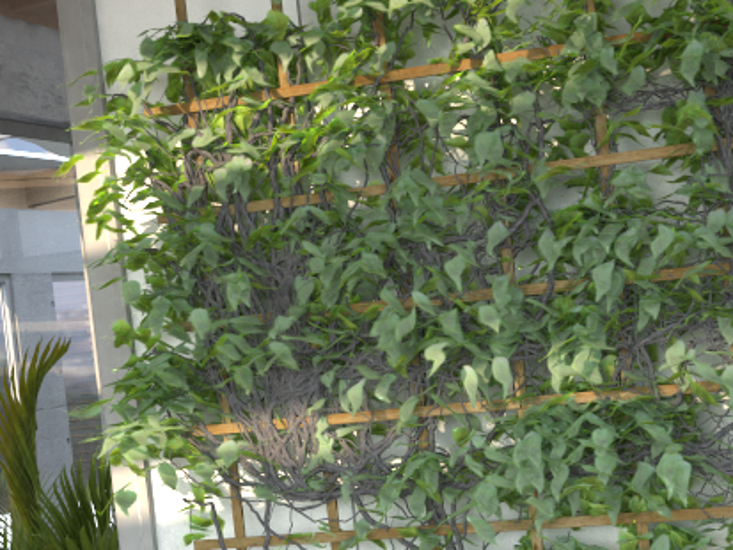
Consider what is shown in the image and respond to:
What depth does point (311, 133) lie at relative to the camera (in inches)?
117

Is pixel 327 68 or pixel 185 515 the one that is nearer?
pixel 327 68

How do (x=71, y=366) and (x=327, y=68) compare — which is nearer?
(x=327, y=68)

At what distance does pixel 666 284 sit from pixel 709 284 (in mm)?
76

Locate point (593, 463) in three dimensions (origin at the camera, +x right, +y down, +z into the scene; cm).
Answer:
(41, 34, 282)

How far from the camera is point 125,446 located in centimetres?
309

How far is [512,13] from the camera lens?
276 cm

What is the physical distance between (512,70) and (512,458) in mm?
697

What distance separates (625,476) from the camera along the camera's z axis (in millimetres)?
2895

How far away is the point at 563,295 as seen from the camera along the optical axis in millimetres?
2854

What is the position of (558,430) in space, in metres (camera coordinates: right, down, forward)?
(0.34, 0.28, 2.79)

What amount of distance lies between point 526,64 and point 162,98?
848 mm

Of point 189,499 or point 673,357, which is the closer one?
point 673,357

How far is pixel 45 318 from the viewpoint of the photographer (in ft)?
11.2

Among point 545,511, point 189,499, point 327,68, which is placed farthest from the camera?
point 189,499

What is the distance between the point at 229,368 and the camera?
2.94m

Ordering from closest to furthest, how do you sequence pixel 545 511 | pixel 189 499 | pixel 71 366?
pixel 545 511 < pixel 189 499 < pixel 71 366

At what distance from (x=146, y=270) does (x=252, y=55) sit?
0.48 metres

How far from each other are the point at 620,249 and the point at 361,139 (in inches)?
21.1

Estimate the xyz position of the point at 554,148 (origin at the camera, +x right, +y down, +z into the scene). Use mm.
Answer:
(339, -228, 2840)

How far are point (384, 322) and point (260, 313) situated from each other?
0.43 meters

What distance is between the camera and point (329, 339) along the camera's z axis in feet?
9.86

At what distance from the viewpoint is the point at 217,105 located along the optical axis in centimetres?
308
